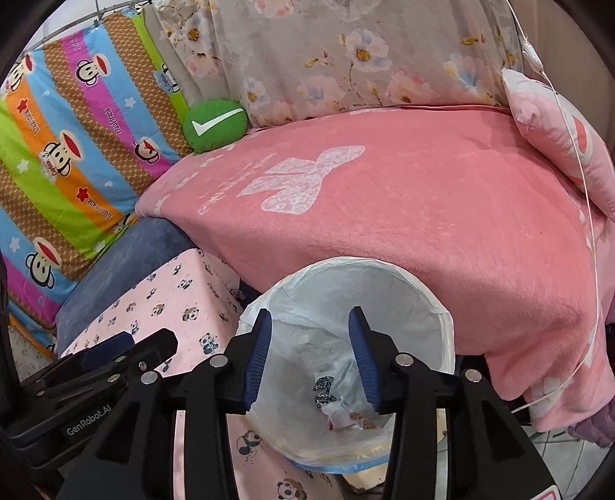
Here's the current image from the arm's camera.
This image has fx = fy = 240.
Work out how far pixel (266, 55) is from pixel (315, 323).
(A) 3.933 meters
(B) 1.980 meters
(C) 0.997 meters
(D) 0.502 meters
(C)

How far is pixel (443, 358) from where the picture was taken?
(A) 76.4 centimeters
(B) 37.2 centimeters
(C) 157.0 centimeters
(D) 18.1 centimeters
(D)

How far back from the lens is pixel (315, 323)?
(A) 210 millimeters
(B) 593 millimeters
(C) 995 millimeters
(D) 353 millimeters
(D)

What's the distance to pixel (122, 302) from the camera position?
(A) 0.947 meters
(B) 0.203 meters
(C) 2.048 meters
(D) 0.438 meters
(D)

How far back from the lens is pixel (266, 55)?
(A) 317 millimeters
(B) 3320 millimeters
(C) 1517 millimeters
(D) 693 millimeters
(D)

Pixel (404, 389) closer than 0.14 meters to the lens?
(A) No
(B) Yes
(B)

